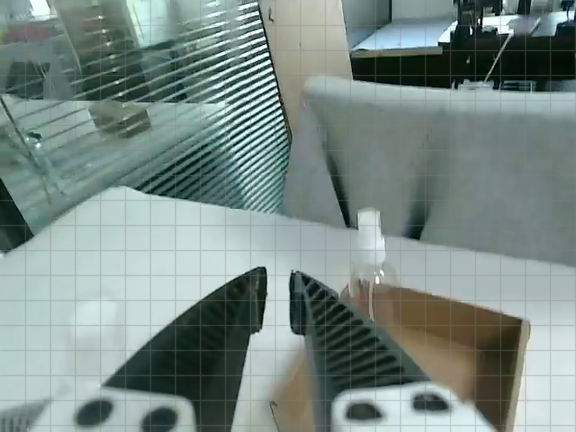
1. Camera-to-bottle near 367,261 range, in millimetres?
341
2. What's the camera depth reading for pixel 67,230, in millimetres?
668
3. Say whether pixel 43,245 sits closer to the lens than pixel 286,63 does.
yes
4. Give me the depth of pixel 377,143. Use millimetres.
488
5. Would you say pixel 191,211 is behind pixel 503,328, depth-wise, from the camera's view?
yes
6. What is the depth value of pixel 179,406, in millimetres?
73
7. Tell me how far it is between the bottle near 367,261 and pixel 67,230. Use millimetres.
543
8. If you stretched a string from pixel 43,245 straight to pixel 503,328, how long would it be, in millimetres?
645
